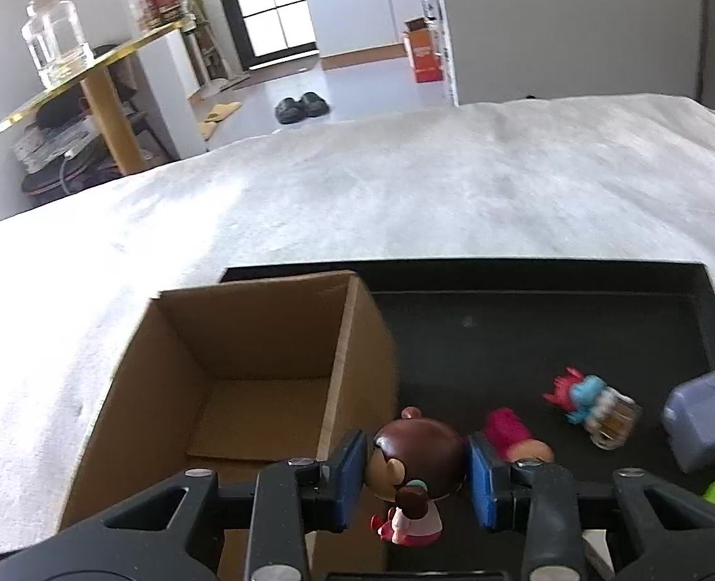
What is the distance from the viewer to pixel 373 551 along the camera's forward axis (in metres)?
0.19

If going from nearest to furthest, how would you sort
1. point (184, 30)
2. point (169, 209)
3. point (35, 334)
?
1. point (35, 334)
2. point (169, 209)
3. point (184, 30)

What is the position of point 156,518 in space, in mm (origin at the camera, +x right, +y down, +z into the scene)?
(-41, 43, 78)

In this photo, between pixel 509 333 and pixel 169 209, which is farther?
pixel 169 209

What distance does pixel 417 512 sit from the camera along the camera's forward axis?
0.11 meters

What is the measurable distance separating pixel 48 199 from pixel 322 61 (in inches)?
75.33

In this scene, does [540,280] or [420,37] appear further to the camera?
[420,37]

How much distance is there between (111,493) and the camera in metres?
0.24

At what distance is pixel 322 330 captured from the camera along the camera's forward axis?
29.5cm

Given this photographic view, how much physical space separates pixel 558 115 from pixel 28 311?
0.83m

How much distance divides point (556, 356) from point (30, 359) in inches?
23.15

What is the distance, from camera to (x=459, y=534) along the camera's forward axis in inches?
9.34

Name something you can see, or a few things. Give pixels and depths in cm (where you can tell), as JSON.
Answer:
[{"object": "glass jar", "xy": [54, 42]}, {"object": "box", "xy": [252, 366], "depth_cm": 33.7}, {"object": "black tray", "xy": [530, 317], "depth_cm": 33.9}, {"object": "lavender block", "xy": [706, 416], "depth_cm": 20.3}, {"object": "barrel", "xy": [594, 404], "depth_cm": 25.6}]

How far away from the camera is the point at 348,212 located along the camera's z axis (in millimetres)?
532

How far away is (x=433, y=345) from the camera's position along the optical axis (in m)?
0.34

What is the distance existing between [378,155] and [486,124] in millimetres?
160

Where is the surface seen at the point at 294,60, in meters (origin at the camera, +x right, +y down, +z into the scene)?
(-0.499, -1.674, 3.129)

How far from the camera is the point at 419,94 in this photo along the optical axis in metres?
2.03
